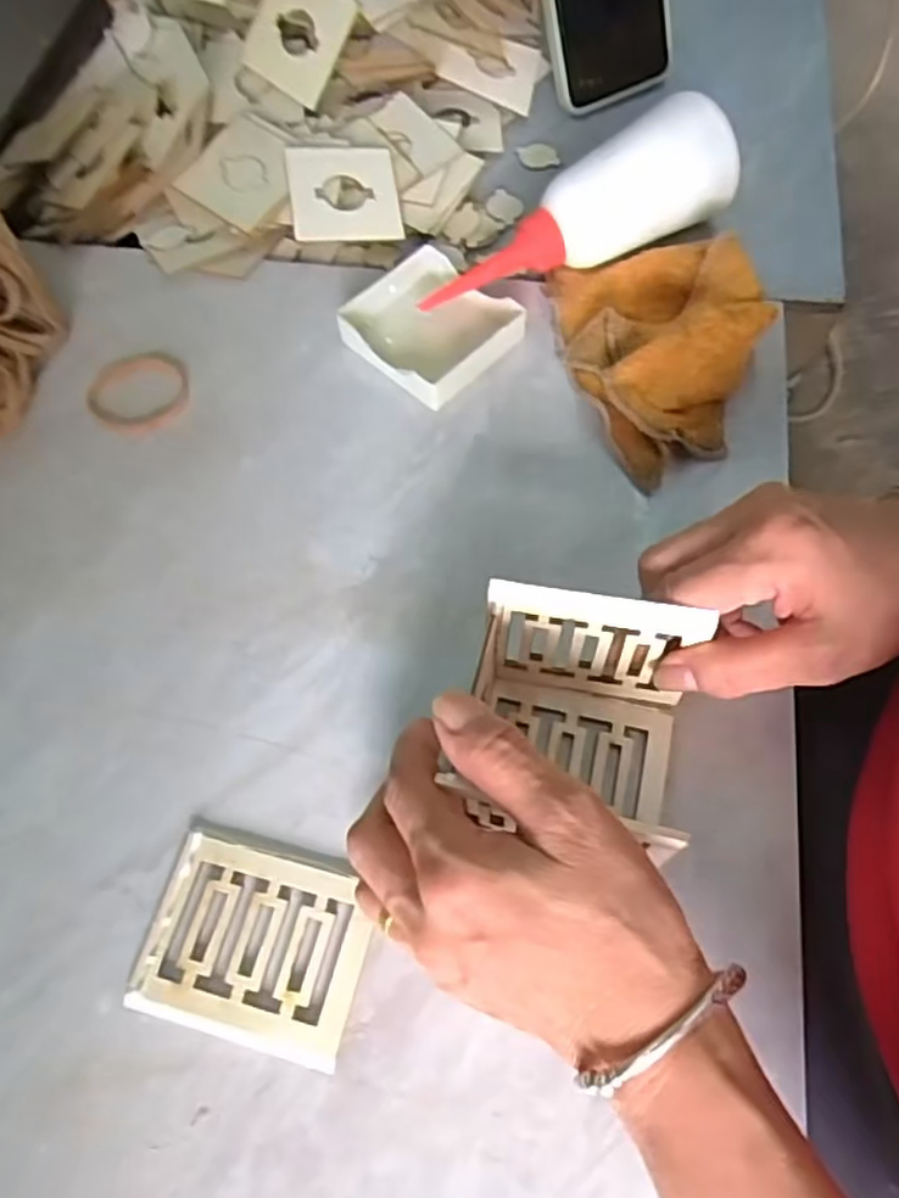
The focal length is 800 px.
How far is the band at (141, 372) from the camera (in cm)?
43.3
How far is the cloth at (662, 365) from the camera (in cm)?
40.3
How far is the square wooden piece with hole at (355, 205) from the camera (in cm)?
46.5
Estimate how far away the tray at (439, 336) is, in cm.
43.0
